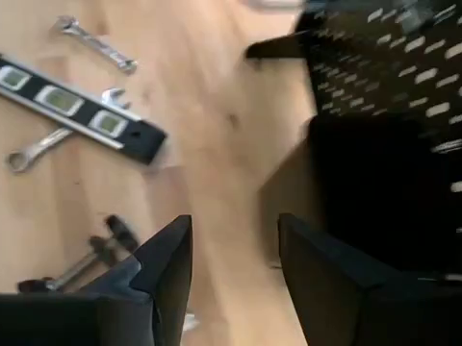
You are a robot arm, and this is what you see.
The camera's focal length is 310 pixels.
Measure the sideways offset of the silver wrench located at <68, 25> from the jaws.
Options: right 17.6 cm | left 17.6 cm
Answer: left 17.6 cm
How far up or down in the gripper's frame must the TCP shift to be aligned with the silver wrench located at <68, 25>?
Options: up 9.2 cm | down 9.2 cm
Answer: up 9.2 cm
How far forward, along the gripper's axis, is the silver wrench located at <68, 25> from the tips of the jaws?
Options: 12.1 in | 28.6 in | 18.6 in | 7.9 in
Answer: 12.1 in
